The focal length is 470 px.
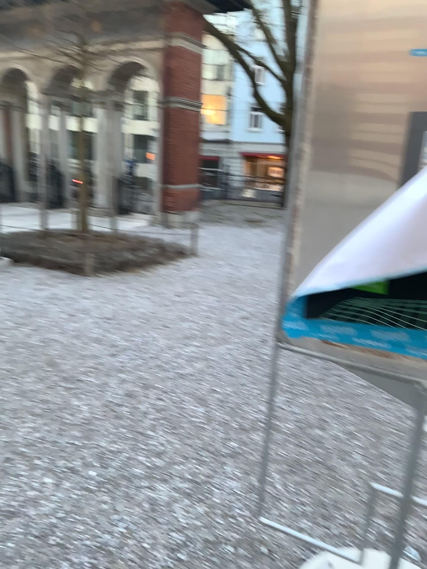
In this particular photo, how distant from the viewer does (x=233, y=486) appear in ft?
7.52

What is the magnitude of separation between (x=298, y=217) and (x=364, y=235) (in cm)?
26

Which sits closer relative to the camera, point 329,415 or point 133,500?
point 133,500

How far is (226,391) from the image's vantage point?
3.29 m

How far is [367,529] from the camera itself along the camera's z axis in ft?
6.64

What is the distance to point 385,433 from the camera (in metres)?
2.80

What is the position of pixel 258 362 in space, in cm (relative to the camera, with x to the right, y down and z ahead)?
(37, 68, 382)

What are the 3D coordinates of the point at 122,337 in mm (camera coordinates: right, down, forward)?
(-795, 525, 4176)

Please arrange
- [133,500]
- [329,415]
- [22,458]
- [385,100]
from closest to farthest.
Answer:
1. [385,100]
2. [133,500]
3. [22,458]
4. [329,415]

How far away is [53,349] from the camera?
387 cm

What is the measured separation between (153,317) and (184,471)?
2463 mm

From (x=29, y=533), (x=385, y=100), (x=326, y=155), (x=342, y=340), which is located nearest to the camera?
(x=385, y=100)

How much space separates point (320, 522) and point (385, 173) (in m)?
1.55

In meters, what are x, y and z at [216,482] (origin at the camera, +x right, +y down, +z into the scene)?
(0.02, 1.00, 2.32)

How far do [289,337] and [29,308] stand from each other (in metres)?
3.97

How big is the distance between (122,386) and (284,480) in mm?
1356

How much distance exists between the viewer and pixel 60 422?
279 centimetres

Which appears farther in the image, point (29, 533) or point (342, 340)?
point (29, 533)

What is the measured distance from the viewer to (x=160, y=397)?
314 cm

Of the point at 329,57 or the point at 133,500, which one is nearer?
the point at 329,57

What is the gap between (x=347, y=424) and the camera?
2908 millimetres

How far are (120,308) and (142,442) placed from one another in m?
2.49

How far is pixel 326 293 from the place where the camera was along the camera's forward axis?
1.44m
